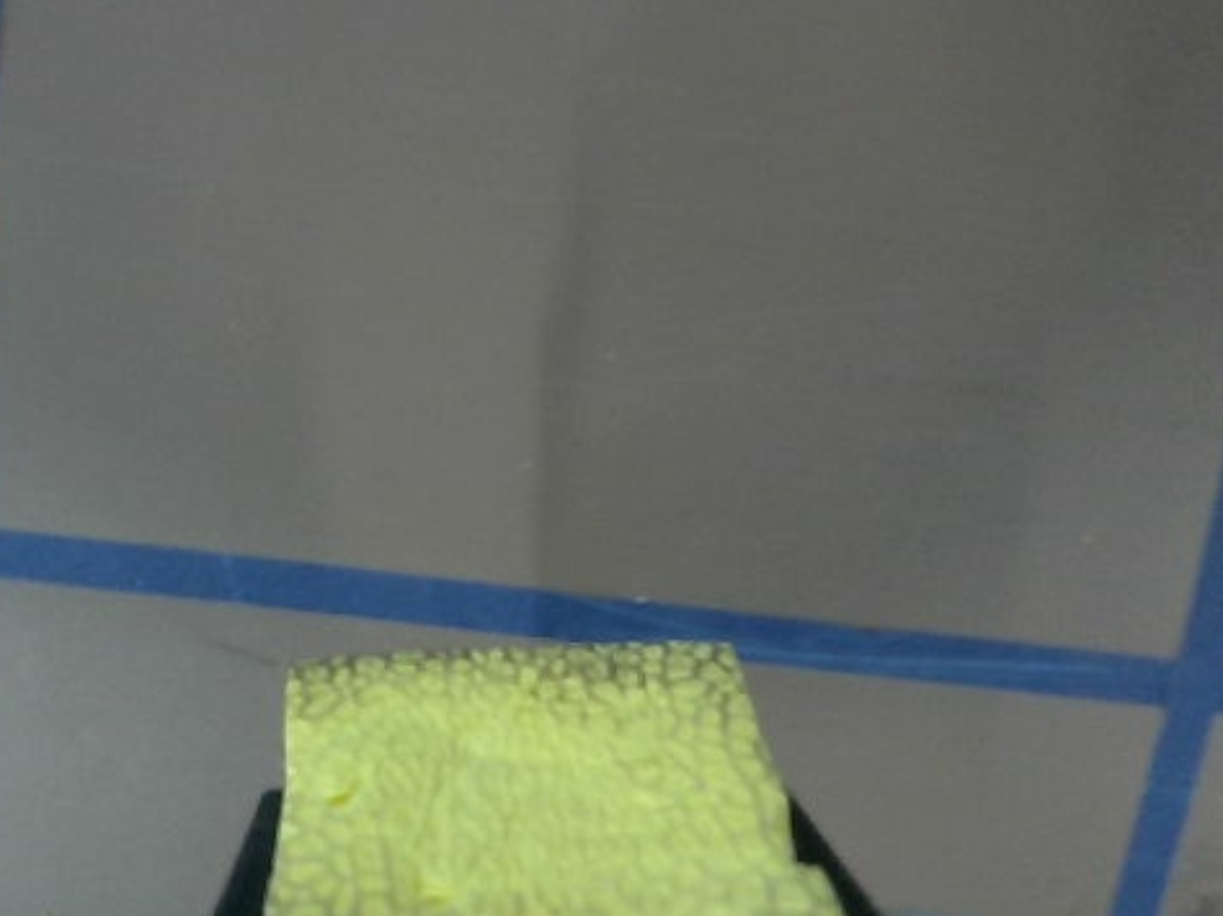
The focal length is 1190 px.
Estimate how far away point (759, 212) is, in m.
0.215
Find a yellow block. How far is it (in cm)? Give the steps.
Position in the image: (537, 832)
Edge pixels: (279, 833), (788, 833)
Apparent span = 788 − 279 = 509 px
True span ≈ 5.6 cm
Distance from the camera = focal length × true span / apparent span = 1190 × 5.6 / 509 = 13.1 cm
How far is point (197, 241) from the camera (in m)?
0.219
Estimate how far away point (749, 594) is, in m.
0.230
